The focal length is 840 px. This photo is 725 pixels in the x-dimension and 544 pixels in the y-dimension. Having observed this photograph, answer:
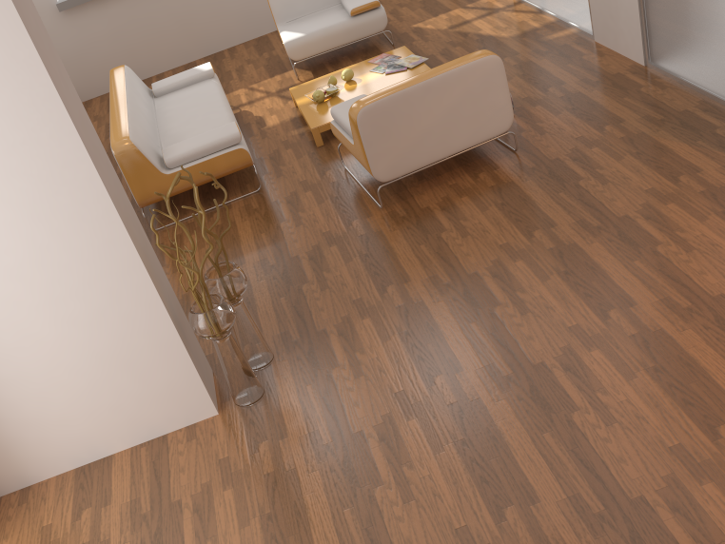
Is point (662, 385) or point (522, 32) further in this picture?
point (522, 32)

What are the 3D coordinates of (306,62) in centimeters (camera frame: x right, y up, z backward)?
(-51, 192, -776)

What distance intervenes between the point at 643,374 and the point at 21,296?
247 cm

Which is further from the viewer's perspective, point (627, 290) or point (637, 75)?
point (637, 75)

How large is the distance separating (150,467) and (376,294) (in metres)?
1.39

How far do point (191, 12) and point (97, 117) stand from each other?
1.50 meters

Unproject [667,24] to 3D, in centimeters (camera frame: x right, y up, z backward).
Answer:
(184, 150, -520)

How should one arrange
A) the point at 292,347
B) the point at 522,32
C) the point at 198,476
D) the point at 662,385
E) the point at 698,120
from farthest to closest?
the point at 522,32 → the point at 698,120 → the point at 292,347 → the point at 198,476 → the point at 662,385

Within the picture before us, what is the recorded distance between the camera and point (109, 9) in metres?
8.47

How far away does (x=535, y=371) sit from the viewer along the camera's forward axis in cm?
348

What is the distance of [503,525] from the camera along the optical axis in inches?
114

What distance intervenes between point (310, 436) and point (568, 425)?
1.05m

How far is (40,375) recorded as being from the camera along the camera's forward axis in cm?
351

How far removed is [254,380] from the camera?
3.79 metres

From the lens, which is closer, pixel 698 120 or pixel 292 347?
pixel 292 347

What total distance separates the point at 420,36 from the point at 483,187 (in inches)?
119

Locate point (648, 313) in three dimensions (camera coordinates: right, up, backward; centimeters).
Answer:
(120, -17, -359)

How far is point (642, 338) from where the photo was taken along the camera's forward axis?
347cm

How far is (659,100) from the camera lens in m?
5.17

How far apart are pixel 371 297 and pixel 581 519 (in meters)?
1.75

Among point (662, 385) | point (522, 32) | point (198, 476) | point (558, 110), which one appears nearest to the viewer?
point (662, 385)

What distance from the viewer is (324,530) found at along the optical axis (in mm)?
3083

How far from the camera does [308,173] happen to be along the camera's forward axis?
5.72 meters
